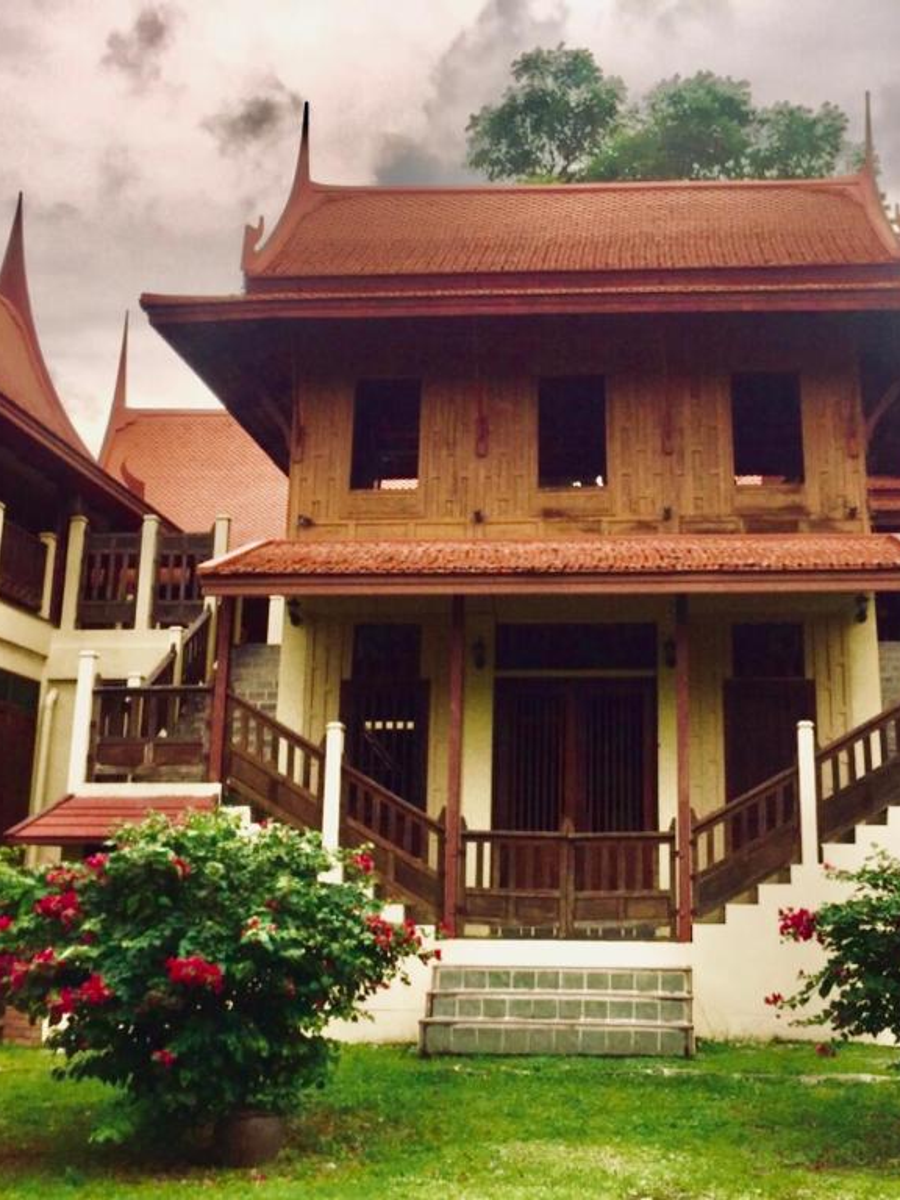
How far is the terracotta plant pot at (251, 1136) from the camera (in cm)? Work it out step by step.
Edge pixels: (214, 1139), (287, 1139)
Real span: about 37.5 cm
Span in the image = 287 - 214 = 73 px
Focal length: about 1350 px
Distance from the camera = focal length * real span / span in the image = 1350 * 37.5 / 73 = 693.5 cm
